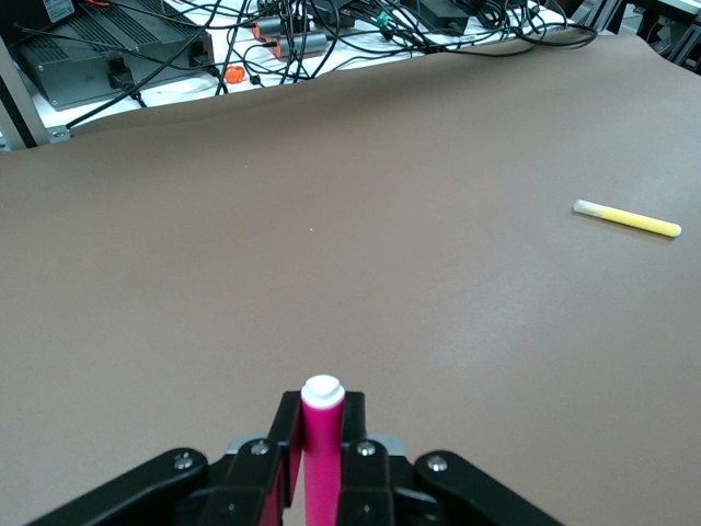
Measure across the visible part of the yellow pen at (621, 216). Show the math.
Physical size ≈ 13.1 cm
Opposite edges: (574, 204), (679, 232)
Size in pixels = sqrt((679 - 574)^2 + (232 - 204)^2) = 109 px
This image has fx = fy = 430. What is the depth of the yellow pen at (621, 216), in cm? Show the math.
Distance = focal length * physical size / size in pixels = 430 * 13.1 / 109 = 51.7 cm
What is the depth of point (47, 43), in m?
0.577
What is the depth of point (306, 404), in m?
0.142
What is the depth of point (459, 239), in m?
0.487
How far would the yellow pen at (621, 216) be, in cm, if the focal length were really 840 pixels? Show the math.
Distance = focal length * physical size / size in pixels = 840 * 13.1 / 109 = 101.0 cm
